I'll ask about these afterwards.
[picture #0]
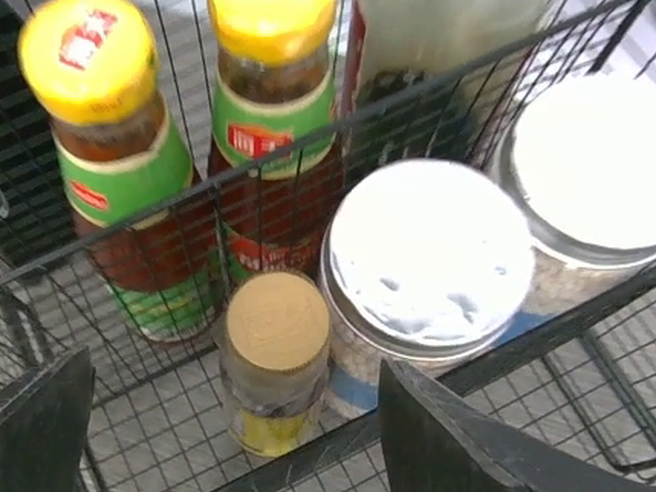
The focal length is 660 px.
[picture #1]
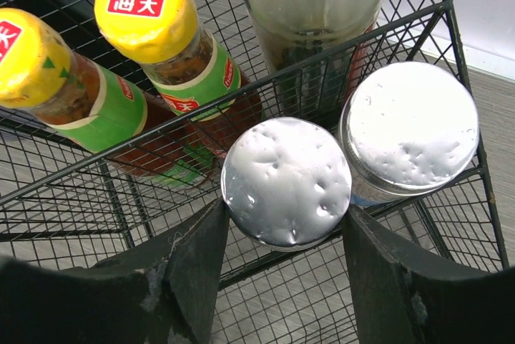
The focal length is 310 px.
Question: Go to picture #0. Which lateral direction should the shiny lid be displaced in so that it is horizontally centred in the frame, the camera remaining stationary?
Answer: left

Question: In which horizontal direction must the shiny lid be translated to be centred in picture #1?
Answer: right

